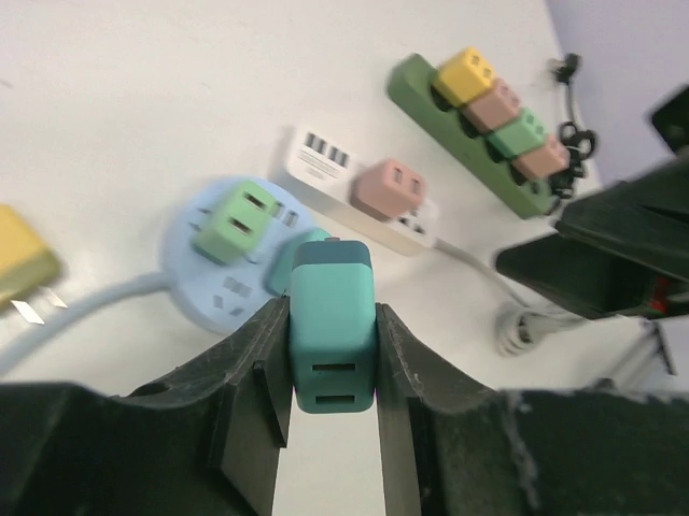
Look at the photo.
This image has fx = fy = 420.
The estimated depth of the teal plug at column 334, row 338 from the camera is 121 millimeters.
